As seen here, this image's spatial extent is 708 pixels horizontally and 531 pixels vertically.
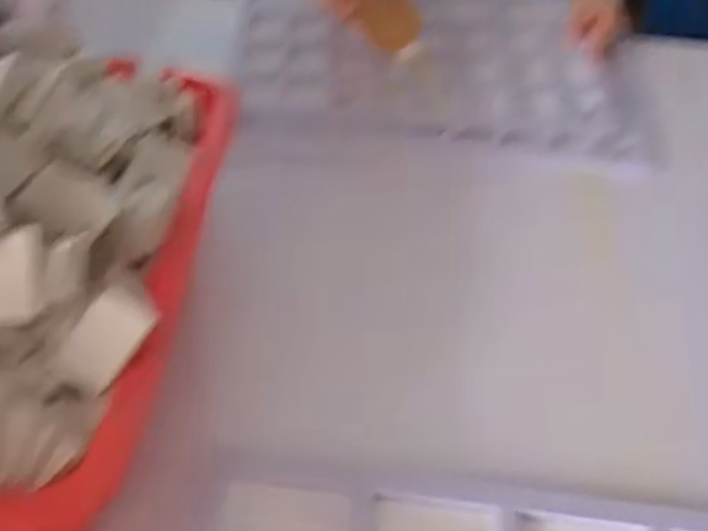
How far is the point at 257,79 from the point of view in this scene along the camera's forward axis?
0.947 metres

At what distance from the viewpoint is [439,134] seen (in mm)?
953

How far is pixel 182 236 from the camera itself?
59.3 cm

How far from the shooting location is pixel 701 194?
0.882 meters

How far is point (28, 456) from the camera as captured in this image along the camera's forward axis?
18.87 inches

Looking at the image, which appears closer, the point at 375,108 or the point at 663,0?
the point at 375,108

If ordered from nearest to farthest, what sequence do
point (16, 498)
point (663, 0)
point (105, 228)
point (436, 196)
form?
point (16, 498)
point (105, 228)
point (436, 196)
point (663, 0)

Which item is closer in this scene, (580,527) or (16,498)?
(16,498)

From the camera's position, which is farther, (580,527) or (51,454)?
(580,527)

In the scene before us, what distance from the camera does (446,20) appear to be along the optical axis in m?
1.054

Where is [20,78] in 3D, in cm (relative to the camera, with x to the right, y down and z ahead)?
(-21.8, -12.2, 57.2)

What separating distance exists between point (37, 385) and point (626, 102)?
0.734 m

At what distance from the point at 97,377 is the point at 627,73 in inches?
29.92

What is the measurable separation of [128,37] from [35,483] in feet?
1.904

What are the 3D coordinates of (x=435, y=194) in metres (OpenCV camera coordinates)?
(0.086, -0.074, 0.911)

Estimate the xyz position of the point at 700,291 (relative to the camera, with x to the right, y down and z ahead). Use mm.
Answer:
(340, 26, 848)

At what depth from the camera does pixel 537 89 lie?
974mm

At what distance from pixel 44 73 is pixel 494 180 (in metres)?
0.477

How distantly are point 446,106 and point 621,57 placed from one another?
0.254 meters

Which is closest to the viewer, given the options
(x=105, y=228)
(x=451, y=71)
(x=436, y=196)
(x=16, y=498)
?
(x=16, y=498)

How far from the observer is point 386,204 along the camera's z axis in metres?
0.904

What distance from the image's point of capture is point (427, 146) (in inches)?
37.08

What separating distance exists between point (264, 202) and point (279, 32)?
25.8 centimetres
